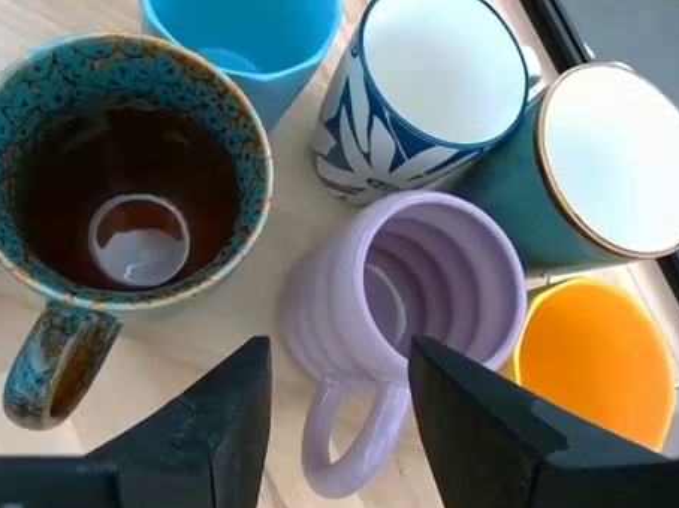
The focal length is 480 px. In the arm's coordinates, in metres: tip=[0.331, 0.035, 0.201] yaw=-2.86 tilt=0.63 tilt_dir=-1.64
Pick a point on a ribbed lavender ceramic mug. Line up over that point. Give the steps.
Ribbed lavender ceramic mug: pixel (409, 299)
Spot straight below the gripper: (286, 364)
Gap right in the picture ≈ 0.095 m
Gap up in the picture ≈ 0.042 m
Picture right, in the arm's axes = (cos(yaw), sin(yaw)) = (cos(-2.86), sin(-2.86)) = (-0.961, -0.278)
Picture up, in the arm's axes = (-sin(yaw), cos(yaw)) = (0.278, -0.961)
Move = gap right × picture right + gap up × picture up = 0.095 × (-0.961, -0.278) + 0.042 × (0.278, -0.961) = (-0.080, -0.067) m
Goal = tip + move = (0.331, 0.035) + (-0.080, -0.067) = (0.251, -0.032) m
Distance to move = √((-0.080)² + (-0.067)²) = 0.104 m
Lined up before moving (within 0.02 m)? 0.104 ≥ 0.02, so no
